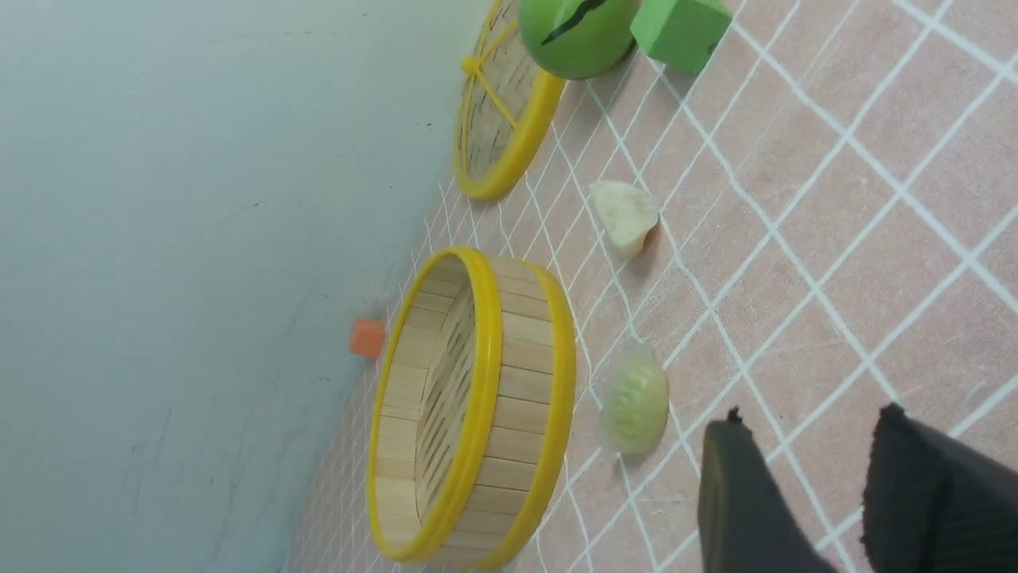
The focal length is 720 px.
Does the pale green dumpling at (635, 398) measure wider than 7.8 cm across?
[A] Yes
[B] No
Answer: [B]
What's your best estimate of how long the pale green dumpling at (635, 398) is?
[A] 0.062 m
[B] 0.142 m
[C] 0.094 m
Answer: [A]
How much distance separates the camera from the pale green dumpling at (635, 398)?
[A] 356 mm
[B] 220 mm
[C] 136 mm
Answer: [A]
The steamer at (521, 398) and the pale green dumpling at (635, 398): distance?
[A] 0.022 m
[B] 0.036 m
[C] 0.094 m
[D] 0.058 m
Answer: [C]
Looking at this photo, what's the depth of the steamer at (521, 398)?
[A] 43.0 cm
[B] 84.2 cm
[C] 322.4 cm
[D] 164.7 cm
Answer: [A]
